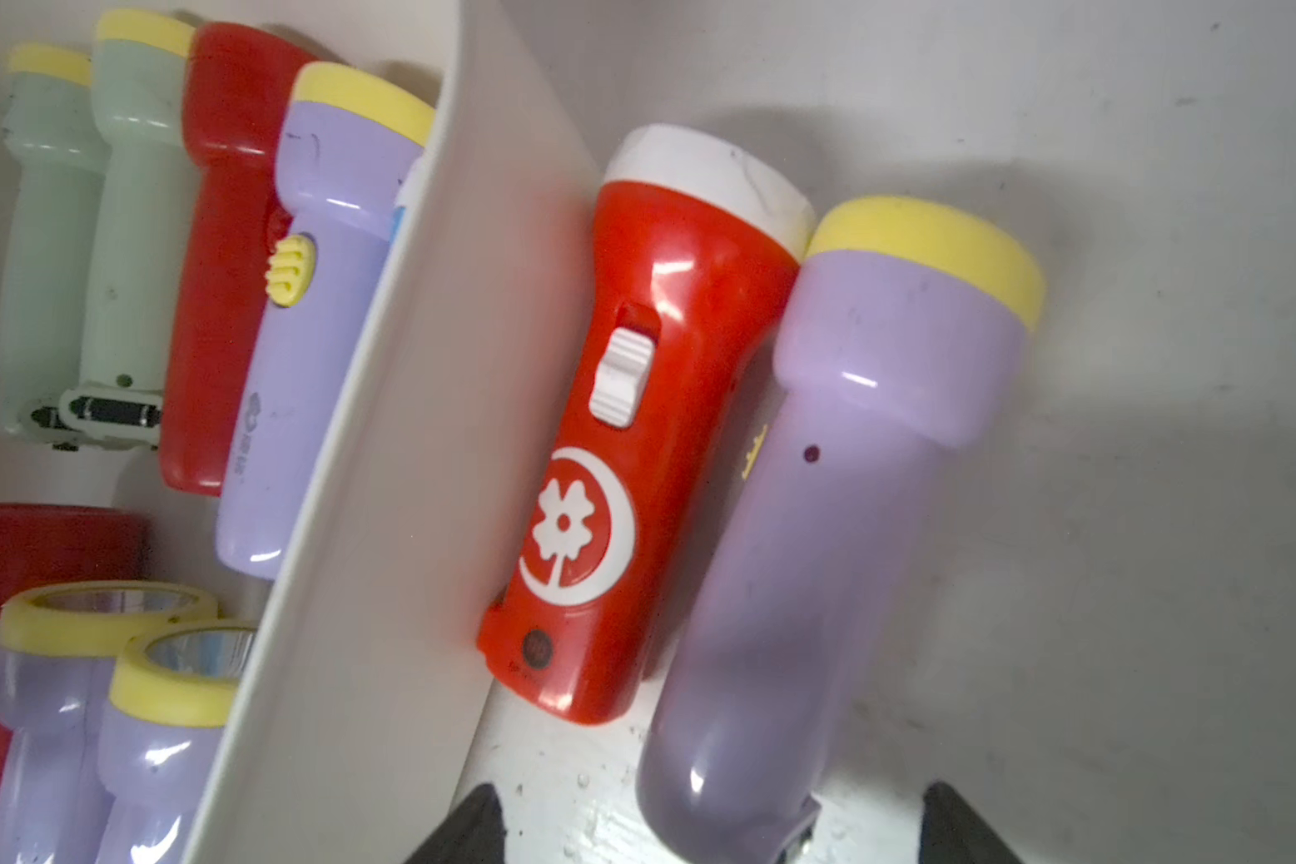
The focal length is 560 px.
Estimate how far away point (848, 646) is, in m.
0.101
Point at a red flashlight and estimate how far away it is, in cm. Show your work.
Position in the image: (703, 223)
Edges: (528, 698), (729, 144)
Span in pixels = sqrt((729 - 528)^2 + (698 - 144)^2) = 589 px
Actual span: about 11.2 cm
Distance = focal length * actual span / span in pixels = 560 * 11.2 / 589 = 10.6 cm
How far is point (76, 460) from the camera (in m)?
0.225
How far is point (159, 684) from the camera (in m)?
0.135
